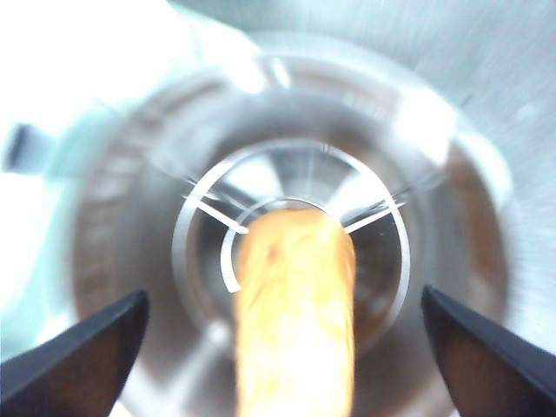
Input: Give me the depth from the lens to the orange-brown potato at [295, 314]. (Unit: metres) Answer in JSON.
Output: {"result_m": 0.133}
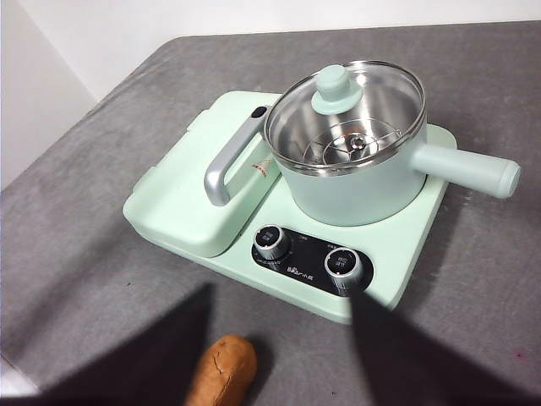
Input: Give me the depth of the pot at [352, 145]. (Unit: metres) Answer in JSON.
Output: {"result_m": 0.381}
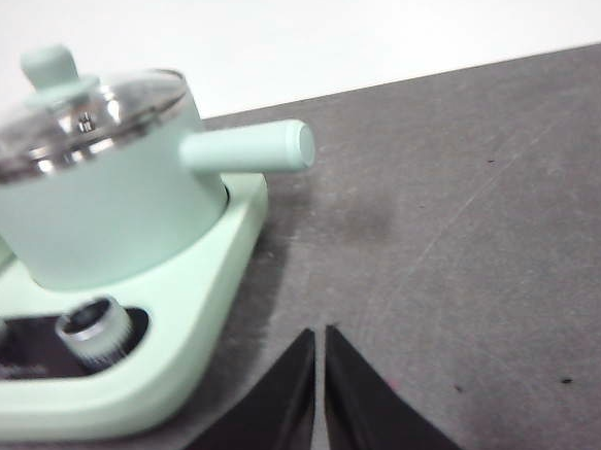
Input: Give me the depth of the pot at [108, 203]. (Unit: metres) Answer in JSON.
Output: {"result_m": 0.280}
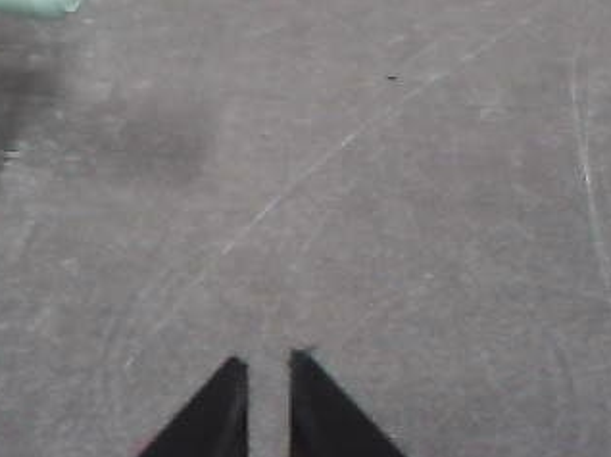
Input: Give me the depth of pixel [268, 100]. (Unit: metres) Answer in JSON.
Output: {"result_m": 0.425}
